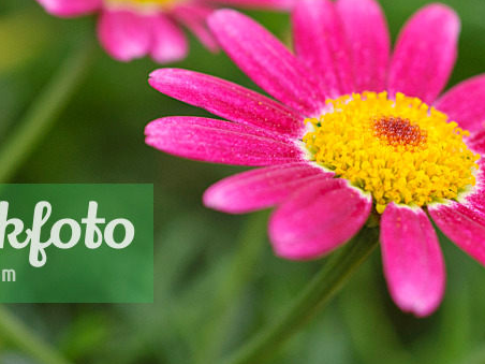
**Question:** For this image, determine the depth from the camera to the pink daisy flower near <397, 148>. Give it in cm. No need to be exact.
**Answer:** 12 cm

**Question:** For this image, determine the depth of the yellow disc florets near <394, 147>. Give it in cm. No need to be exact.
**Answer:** 12 cm

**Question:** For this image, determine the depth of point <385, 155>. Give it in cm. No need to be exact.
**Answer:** 12 cm

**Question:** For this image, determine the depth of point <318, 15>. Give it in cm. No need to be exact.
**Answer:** 13 cm

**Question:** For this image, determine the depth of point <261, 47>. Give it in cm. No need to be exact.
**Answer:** 12 cm

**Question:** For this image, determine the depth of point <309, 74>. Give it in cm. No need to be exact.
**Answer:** 13 cm

